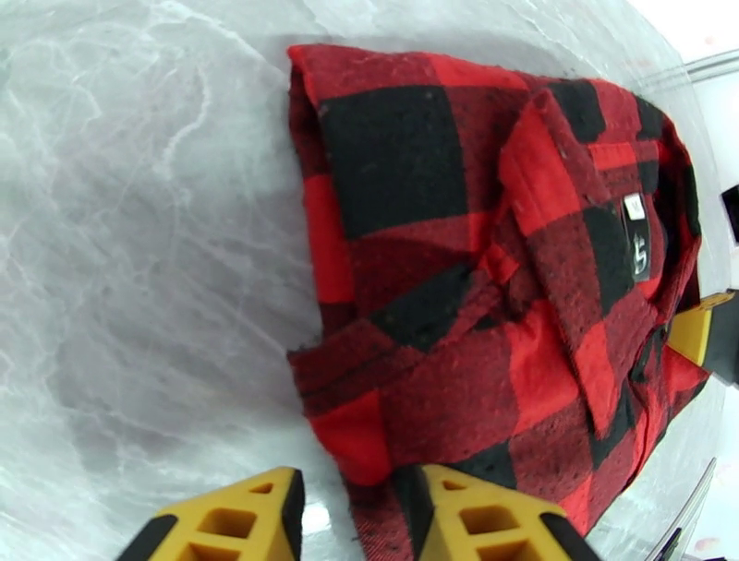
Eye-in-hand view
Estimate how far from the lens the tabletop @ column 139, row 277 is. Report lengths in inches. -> ~3.9 in
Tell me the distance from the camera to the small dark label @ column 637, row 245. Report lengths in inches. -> ~6.3 in
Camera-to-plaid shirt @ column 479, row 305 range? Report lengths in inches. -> ~4.6 in
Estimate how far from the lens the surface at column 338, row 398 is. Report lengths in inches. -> ~4.2 in
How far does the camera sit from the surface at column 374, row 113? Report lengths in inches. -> ~4.4 in
